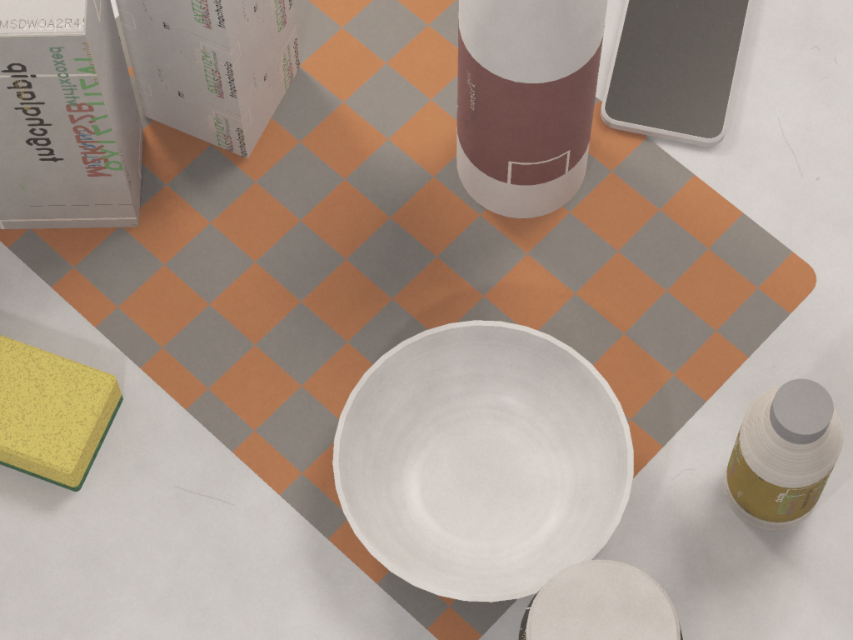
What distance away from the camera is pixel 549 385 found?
1.169 m

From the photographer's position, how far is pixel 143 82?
122.6 centimetres

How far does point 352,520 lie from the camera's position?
3.654 ft

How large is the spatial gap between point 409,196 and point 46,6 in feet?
0.892

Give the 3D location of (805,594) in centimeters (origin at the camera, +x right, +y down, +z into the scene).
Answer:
(20.1, 14.6, 114.1)

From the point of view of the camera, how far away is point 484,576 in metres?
1.130

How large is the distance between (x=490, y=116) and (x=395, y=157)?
0.404 ft

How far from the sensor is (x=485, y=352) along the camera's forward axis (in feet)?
3.841

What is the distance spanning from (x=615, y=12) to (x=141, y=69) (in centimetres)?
29.0

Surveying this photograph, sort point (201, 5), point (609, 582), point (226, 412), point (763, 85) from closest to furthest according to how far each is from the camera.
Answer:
point (609, 582) → point (201, 5) → point (226, 412) → point (763, 85)

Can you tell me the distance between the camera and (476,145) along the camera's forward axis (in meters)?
1.183

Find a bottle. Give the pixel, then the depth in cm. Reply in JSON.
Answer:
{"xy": [783, 456], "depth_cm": 107.7}

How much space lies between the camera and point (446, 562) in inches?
44.82

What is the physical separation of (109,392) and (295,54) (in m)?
0.238

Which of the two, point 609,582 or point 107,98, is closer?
point 609,582

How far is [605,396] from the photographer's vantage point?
1.145m

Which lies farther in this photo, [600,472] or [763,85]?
[763,85]

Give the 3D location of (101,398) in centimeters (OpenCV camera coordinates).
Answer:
(-17.6, 4.2, 115.7)
